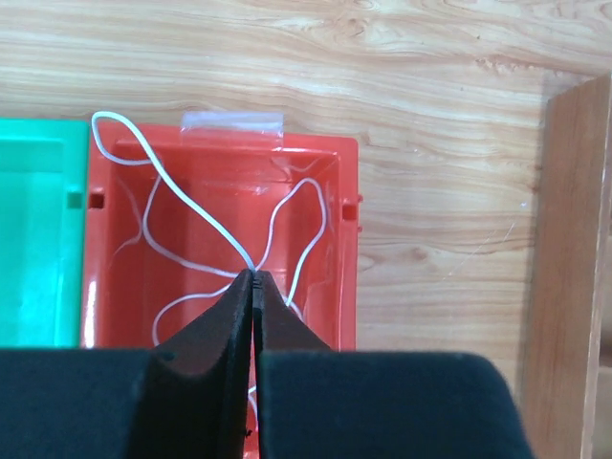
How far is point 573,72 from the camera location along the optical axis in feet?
0.998

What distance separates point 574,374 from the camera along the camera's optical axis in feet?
0.818

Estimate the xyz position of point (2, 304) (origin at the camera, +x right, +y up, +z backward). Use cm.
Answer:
(-17.9, -4.4, -22.8)

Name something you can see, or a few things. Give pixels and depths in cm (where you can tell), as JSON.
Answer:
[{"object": "red bin", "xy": [311, 151], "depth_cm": 18.6}, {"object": "white cable", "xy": [197, 209]}]

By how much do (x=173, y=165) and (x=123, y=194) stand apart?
1.05 inches

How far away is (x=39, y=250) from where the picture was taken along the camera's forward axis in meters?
0.232

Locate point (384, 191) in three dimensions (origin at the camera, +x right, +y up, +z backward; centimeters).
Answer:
(5.1, 2.5, -27.5)

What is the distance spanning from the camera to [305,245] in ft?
0.806

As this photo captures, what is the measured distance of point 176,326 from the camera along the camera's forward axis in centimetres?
24.4

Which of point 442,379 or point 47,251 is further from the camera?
point 47,251

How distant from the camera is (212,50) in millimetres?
258

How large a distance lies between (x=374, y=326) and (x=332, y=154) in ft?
0.428

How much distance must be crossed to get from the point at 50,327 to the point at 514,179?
315mm

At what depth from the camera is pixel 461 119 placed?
0.287 meters

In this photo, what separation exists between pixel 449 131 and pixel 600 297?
13.2 cm

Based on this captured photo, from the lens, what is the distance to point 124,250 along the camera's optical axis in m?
0.191

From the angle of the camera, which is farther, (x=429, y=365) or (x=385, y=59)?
(x=385, y=59)

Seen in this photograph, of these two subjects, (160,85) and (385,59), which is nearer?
(160,85)
